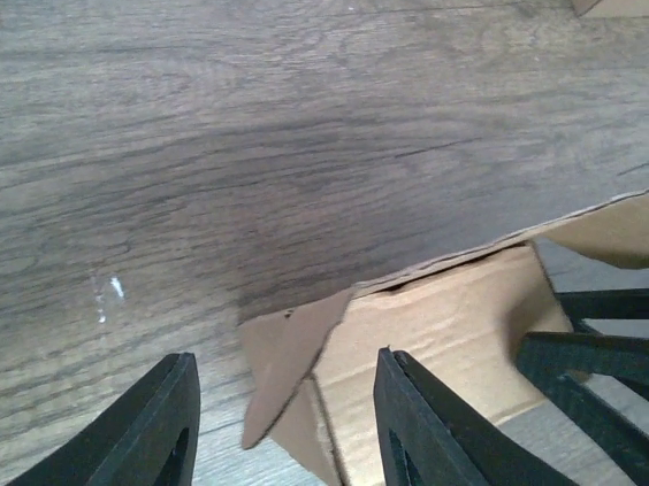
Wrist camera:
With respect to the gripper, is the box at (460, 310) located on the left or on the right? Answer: right
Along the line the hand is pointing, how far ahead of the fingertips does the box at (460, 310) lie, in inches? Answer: 2.5
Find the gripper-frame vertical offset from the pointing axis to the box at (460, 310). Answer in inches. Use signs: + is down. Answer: 1.2
